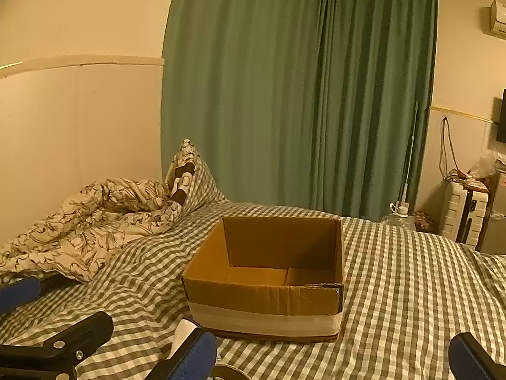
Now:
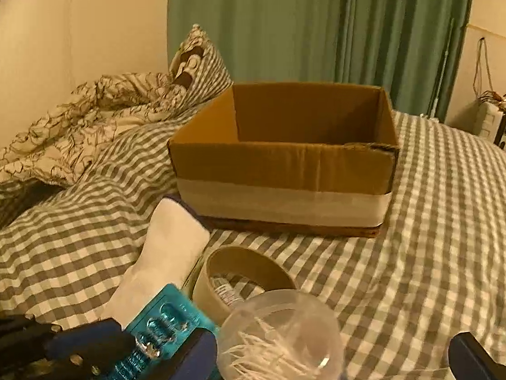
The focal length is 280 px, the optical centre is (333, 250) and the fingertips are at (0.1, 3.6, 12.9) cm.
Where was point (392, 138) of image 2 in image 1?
[340, 272]
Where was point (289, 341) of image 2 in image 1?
out of view
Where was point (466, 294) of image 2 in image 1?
[401, 378]
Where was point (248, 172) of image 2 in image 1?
[241, 303]
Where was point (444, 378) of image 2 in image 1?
out of view
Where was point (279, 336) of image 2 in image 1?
out of view
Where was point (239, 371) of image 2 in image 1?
out of view
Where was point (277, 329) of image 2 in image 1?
out of view
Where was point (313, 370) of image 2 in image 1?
out of view
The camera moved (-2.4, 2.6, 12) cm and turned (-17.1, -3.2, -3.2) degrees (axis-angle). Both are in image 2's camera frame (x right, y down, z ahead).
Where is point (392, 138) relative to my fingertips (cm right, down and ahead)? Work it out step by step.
Match in image 1: (340, 272)
Lens distortion: too large to triangulate
Estimated depth ~ 24.8 cm
Right of the camera ~ 5.6 cm
Down from the camera ~ -10.7 cm
From the fingertips = (right, down, depth) - fingertips = (5.6, -10.7, 24.8) - (0.1, 3.6, 12.9) = (5.5, -14.3, 11.9) cm
Would the fingertips close on that exact spot? no
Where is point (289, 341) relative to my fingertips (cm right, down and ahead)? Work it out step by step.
Match in image 1: out of view, so can't triangulate
Estimated depth ~ 12.7 cm
Right of the camera ~ -2.1 cm
Down from the camera ~ 4.3 cm
From the fingertips = (right, down, depth) - fingertips = (-2.1, 4.3, 12.7) - (0.1, 3.6, 12.9) = (-2.2, 0.7, -0.2) cm
Would the fingertips close on that exact spot? maybe
